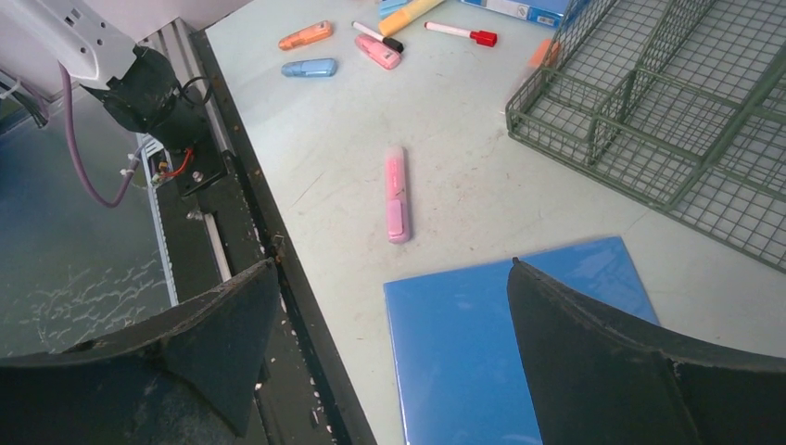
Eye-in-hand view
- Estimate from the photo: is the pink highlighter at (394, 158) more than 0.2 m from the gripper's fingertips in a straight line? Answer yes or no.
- Yes.
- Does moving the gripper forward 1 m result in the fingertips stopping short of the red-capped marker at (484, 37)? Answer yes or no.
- No.
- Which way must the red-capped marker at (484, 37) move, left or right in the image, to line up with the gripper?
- Left.
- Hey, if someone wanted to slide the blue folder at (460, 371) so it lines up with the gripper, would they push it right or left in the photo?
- Left.
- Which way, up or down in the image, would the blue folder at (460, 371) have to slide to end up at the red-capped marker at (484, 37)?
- Up.
